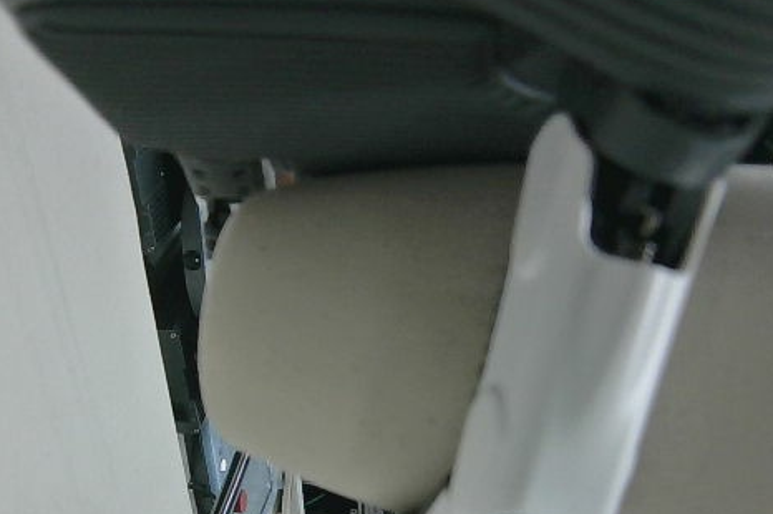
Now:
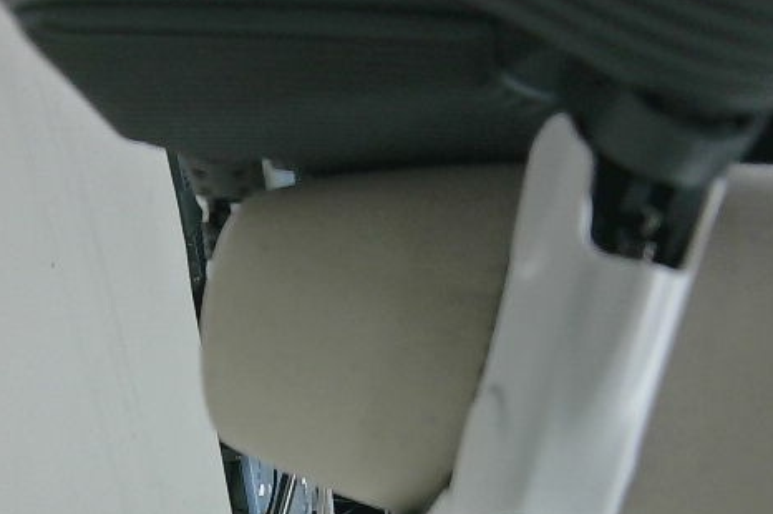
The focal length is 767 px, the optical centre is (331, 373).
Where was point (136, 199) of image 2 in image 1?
[82, 162]
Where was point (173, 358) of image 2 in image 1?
[122, 325]
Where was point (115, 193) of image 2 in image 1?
[58, 154]
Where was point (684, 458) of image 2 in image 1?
moved
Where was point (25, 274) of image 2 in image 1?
out of view
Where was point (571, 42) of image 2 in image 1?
on the gripper
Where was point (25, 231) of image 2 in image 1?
out of view
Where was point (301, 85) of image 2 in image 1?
on the gripper
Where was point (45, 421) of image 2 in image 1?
out of view
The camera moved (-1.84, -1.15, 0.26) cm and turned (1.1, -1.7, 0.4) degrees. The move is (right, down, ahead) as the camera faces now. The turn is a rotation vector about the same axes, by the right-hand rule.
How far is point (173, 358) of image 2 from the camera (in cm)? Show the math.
Match in image 1: (122, 325)
Lens distortion: small
With the camera's turn undone = (122, 325) rotated by (-1.1, 1.7, -0.4) degrees = (146, 341)
Shift in x = 146 - 173 = -27 px
Pixels from centre = 146 - 331 = -185 px
Depth = (focal length × move right - pixels from centre × move ahead) / shift = (767 × (-1.84) - (-185) × 0.26) / (-27) = (-1411.28 - (-48.1)) / (-27) = -1363.18 / (-27) = 50.5 cm
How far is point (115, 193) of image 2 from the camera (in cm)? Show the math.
Match in image 1: (58, 154)
Lens distortion: small
With the camera's turn undone = (58, 154) rotated by (-1.1, 1.7, -0.4) degrees = (83, 174)
Shift in x = 83 - 115 = -32 px
Pixels from centre = 83 - 331 = -248 px
Depth = (focal length × move right - pixels from centre × move ahead) / shift = (767 × (-1.84) - (-248) × 0.26) / (-32) = (-1411.28 - (-64.48)) / (-32) = -1346.8 / (-32) = 42.1 cm
